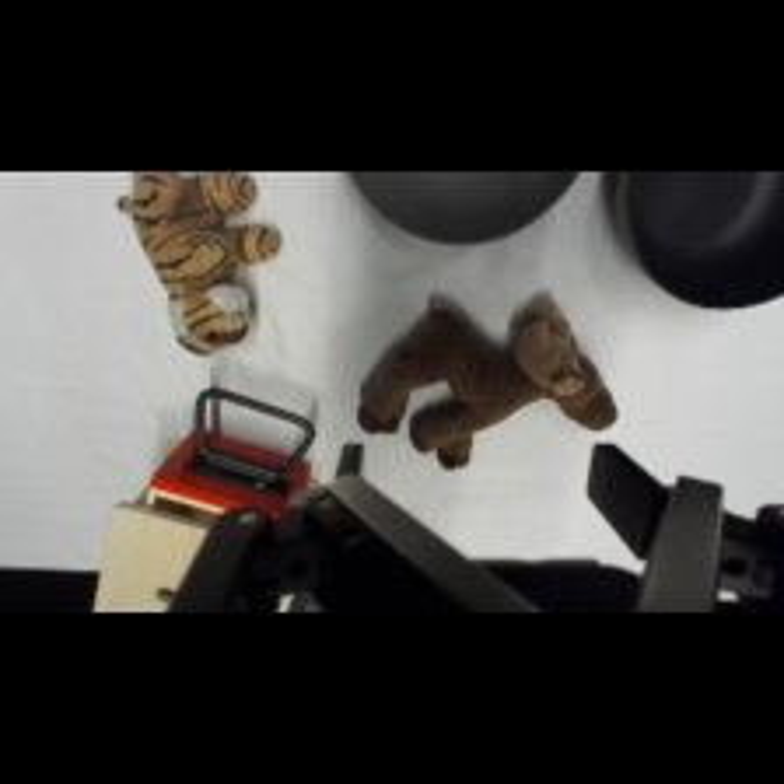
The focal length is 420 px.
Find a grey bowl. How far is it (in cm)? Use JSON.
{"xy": [460, 201], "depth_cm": 33.0}
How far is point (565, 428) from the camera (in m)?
0.422
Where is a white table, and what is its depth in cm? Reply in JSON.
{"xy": [71, 351], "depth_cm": 38.3}
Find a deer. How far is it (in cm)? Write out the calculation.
Pixel: (481, 383)
Edge pixels: (358, 406), (578, 347)
Apparent span = √((578 − 358)² + (406 − 347)²) = 228 px
True span ≈ 19.1 cm
Depth = focal length × true span / apparent span = 420 × 19.1 / 228 = 35.2 cm
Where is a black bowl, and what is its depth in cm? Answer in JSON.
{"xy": [701, 236], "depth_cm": 35.1}
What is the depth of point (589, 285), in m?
0.369
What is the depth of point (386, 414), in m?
0.363
